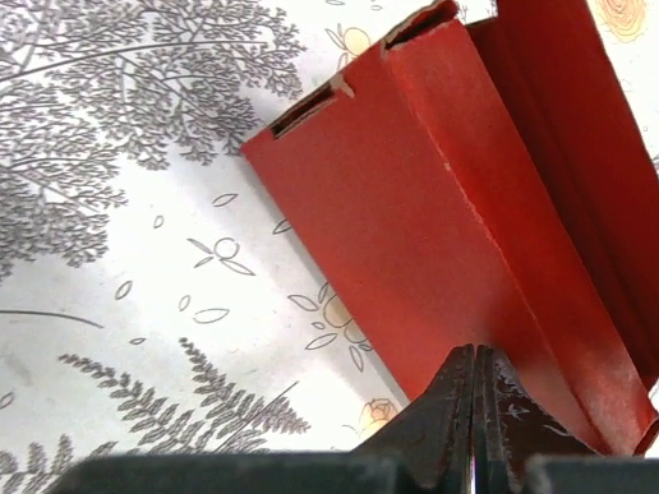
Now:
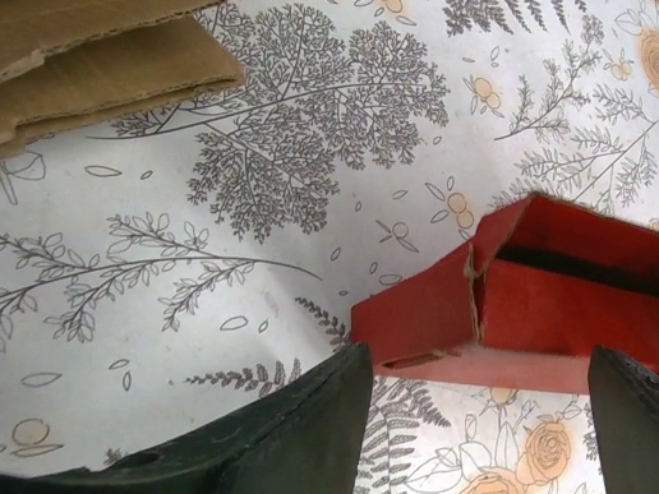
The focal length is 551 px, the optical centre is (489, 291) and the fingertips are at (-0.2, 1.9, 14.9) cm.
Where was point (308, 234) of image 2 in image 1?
[77, 267]
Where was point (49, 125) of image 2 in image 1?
out of view
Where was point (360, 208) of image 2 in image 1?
[162, 224]
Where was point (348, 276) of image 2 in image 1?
[144, 318]
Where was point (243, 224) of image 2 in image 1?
out of view
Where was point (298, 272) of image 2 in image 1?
[61, 321]
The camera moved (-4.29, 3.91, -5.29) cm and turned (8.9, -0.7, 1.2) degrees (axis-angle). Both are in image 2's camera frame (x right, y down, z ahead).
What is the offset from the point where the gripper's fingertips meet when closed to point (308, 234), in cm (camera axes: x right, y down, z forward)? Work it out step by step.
Same point in image 1: (77, 267)
Lens distortion: small
Without the rotation = (77, 267) rotated by (-8.9, 0.7, -1.2) degrees = (85, 361)
Shift in x = 85 − 308 = -223 px
Pixels from centre = 85 − 489 = -404 px
Depth = (focal length × move right − pixels from centre × move ahead) ÷ shift = (551 × (-4.29) − (-404) × (-5.29)) ÷ (-223) = (-2363.79 − 2137.16) ÷ (-223) = -4500.95 ÷ (-223) = 20.2 cm
Right of the camera = (x − centre x) × depth ÷ focal length = (308 − 489) × 20.2 ÷ 551 = -6.6 cm
Down from the camera = (y − centre y) × depth ÷ focal length = (234 − 291) × 20.2 ÷ 551 = -2.1 cm
Offset = (right, down, depth) − fingertips = (-6.6, -2.1, 20.2) − (-0.2, 1.9, 14.9) = (-6.4, -4.0, 5.3) cm
Would the fingertips close on that exact spot? no
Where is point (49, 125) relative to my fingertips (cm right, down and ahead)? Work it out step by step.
Same point in image 1: out of view, so can't triangulate
Depth ≈ 13.1 cm
Right of the camera = (x − centre x) × depth ÷ focal length = (49 − 489) × 13.1 ÷ 551 = -10.5 cm
Down from the camera = (y − centre y) × depth ÷ focal length = (125 − 291) × 13.1 ÷ 551 = -3.9 cm
Offset = (right, down, depth) − fingertips = (-10.5, -3.9, 13.1) − (-0.2, 1.9, 14.9) = (-10.3, -5.8, -1.8) cm
Would the fingertips close on that exact spot? no
